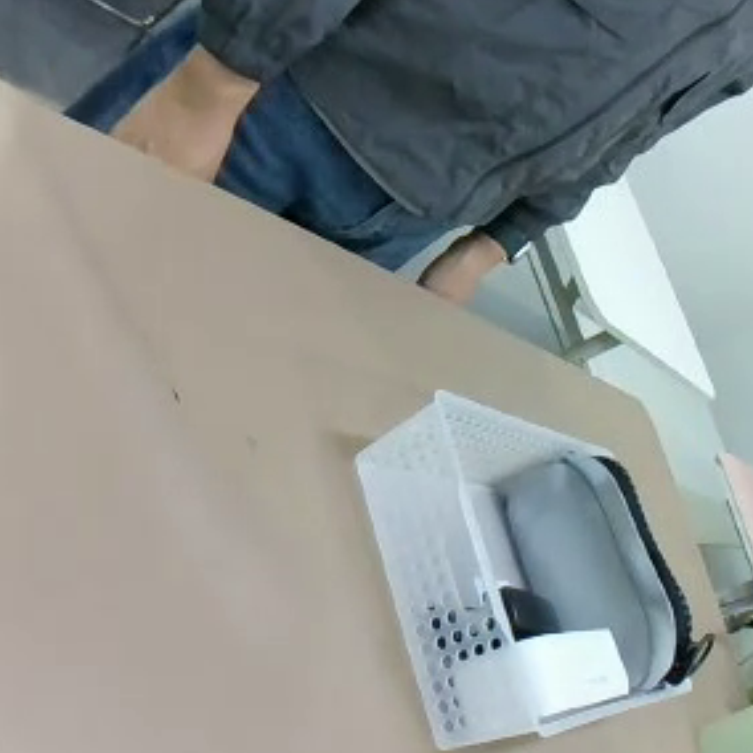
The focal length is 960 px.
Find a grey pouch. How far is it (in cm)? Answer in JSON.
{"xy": [584, 547], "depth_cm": 71.6}
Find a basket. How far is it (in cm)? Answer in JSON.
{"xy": [433, 470], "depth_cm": 56.8}
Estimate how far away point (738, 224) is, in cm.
294.4
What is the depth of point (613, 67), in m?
0.678
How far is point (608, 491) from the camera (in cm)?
73.7
